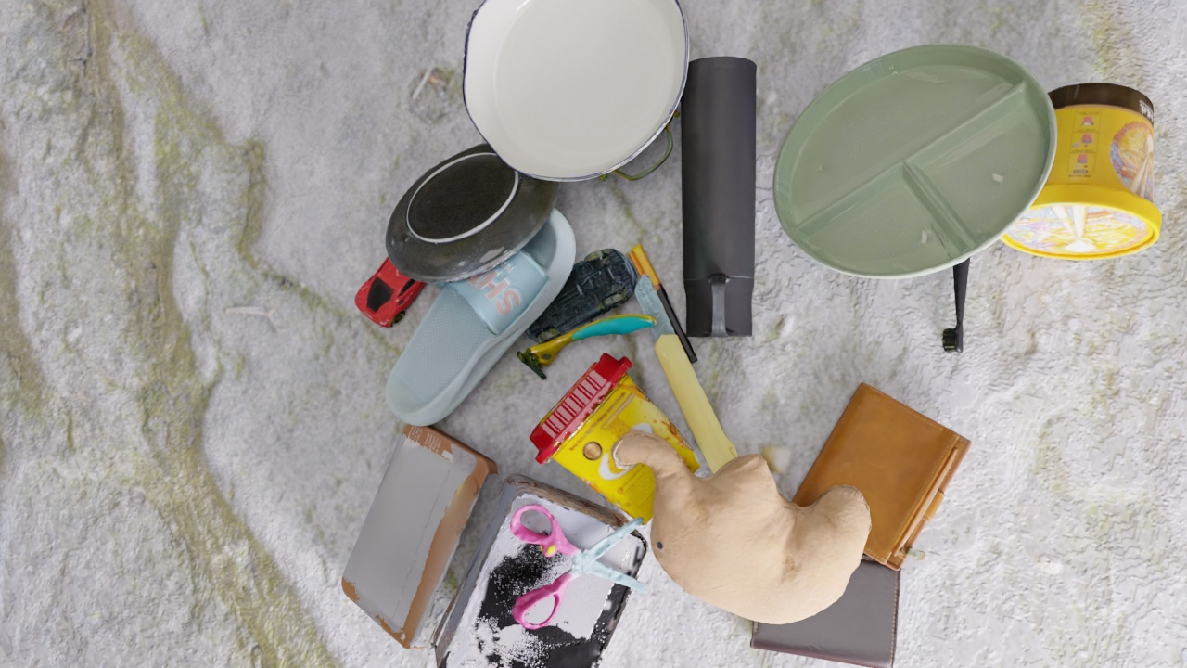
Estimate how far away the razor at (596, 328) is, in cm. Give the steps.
Edges: (530, 369), (643, 314)
True size parallel to the image plane ≈ 11.5 cm
Apparent size = √((643 - 530)² + (369 - 314)²) = 126 px
Focal length ≈ 850 px
Distance = focal length · true size / apparent size = 850 · 11.5 / 126 = 77.6 cm
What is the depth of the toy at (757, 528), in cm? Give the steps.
Edges: (613, 454), (867, 541)
True size parallel to the image plane ≈ 21.7 cm
Apparent size = √((867 - 613)² + (541 - 454)²) = 268 px
Distance = focal length · true size / apparent size = 850 · 21.7 / 268 = 68.8 cm
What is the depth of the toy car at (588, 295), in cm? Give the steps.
Edges: (525, 332), (636, 272)
True size parallel to the image plane ≈ 11.9 cm
Apparent size = √((636 - 525)² + (332 - 272)²) = 126 px
Distance = focal length · true size / apparent size = 850 · 11.9 / 126 = 80.3 cm
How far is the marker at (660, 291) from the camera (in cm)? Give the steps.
Edges: (633, 246), (695, 362)
True size parallel to the image plane ≈ 12.3 cm
Apparent size = √((695 - 633)² + (362 - 246)²) = 132 px
Distance = focal length · true size / apparent size = 850 · 12.3 / 132 = 79.2 cm
